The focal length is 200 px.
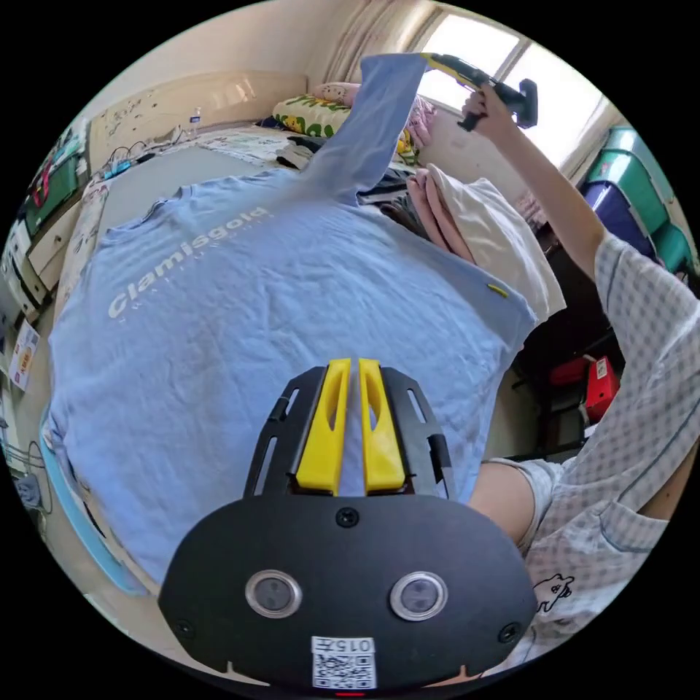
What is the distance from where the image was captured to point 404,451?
0.068 meters

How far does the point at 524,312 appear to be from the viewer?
259mm

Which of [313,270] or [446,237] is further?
[446,237]

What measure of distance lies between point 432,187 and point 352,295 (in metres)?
0.285

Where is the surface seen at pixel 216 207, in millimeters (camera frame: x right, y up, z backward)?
(-234, 257, -250)

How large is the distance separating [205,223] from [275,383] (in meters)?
0.289

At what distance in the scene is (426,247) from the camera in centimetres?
32.2

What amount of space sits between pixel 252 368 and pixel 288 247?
0.175 meters

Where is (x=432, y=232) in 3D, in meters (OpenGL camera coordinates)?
(0.151, 0.233, -0.326)

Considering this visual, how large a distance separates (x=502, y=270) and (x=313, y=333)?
1.185 feet

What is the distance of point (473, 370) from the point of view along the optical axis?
24.1 centimetres

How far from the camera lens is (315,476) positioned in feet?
0.200

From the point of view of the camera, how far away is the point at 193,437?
12.2 centimetres

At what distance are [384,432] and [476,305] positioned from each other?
0.996ft

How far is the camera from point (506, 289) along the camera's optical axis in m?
0.265

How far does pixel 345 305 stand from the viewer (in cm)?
22.5

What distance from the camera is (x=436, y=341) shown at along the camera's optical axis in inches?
9.47

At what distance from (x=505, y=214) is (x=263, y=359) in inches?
22.95

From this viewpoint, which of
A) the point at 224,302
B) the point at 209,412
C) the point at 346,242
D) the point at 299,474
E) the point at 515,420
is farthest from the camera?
the point at 515,420

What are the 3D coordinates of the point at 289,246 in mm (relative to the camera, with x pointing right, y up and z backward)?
(-83, 146, -243)

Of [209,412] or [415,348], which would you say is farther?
[415,348]

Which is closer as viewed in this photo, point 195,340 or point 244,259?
point 195,340

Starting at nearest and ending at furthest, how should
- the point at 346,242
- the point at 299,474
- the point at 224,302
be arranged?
the point at 299,474
the point at 224,302
the point at 346,242
